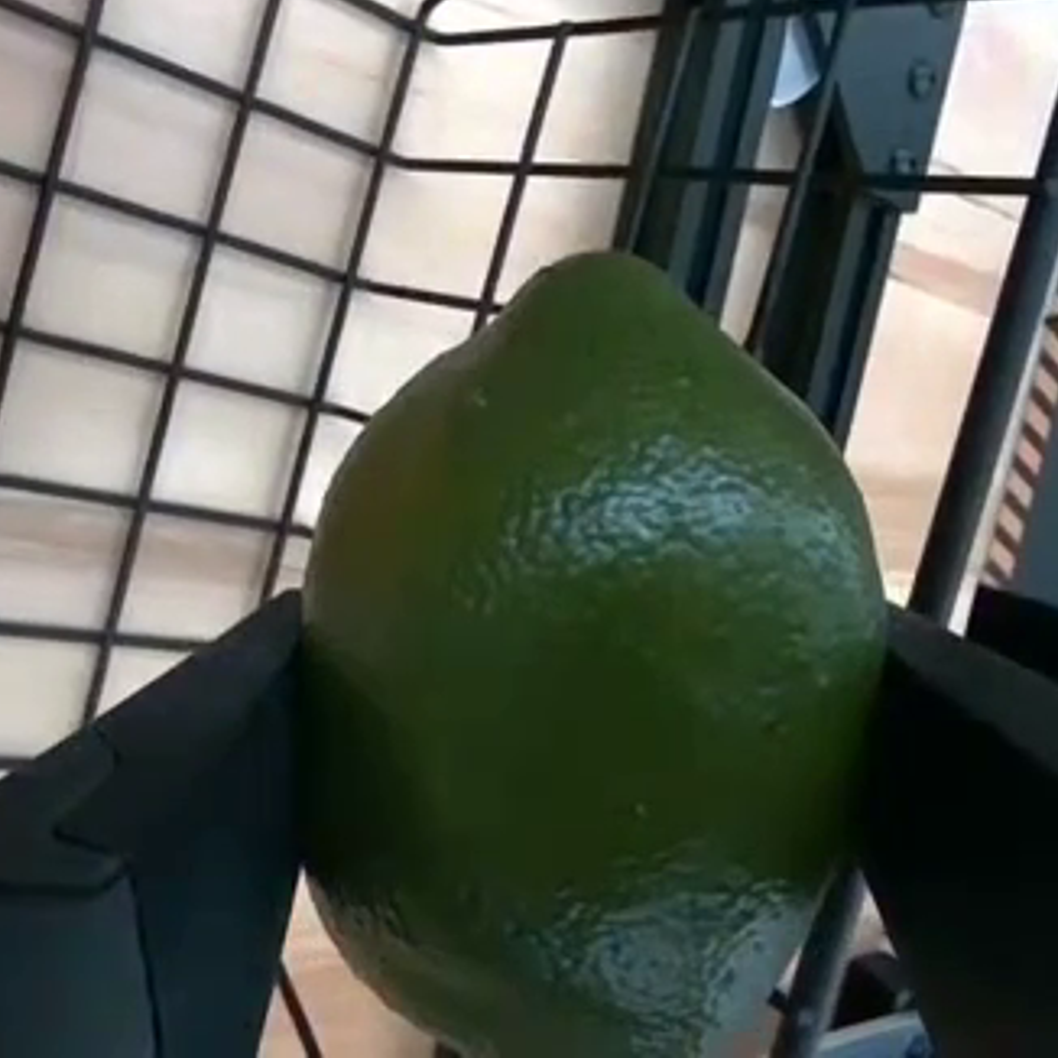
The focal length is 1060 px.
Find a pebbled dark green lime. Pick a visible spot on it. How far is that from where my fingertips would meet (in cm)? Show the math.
Where the fingertips would meet: pixel (596, 646), depth ≈ 10.9 cm
Pebbled dark green lime: pixel (598, 585), depth ≈ 8.2 cm
Forward = object depth − fingertip depth = 8.2 − 10.9 = -2.7 cm
Right of the fingertips ≈ -0.2 cm
Down from the fingertips ≈ -0.9 cm
Straight-line distance = √(forward² + right² + down²) = √((-2.7)² + (-0.2)² + (-0.9)²) = 2.9 cm
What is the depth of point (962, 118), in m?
0.294
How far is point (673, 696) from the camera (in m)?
0.082
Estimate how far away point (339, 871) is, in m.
0.090
